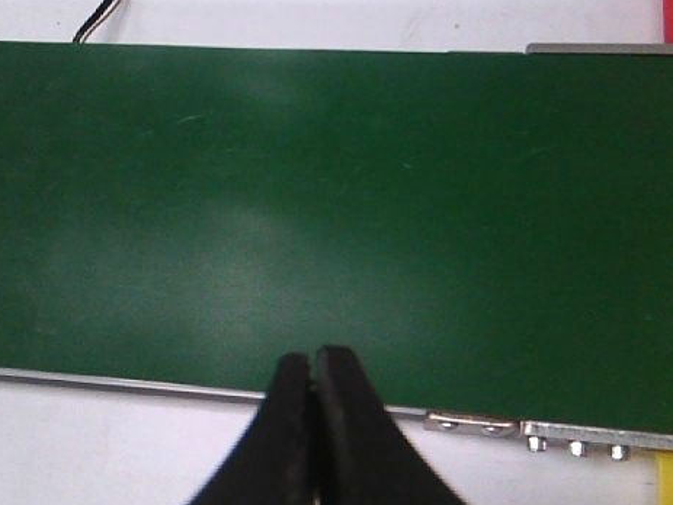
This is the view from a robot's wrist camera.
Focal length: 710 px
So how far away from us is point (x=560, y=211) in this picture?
28.4 cm
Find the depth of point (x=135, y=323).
28.6 cm
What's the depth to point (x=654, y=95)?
29.2 cm
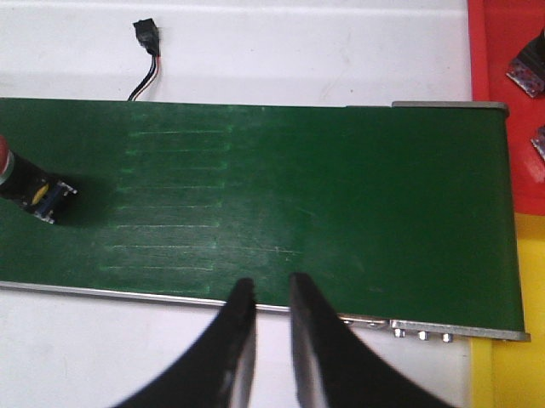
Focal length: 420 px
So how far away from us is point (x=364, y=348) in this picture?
7.7 cm
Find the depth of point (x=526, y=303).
31.3 cm
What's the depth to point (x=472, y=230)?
27.0 cm
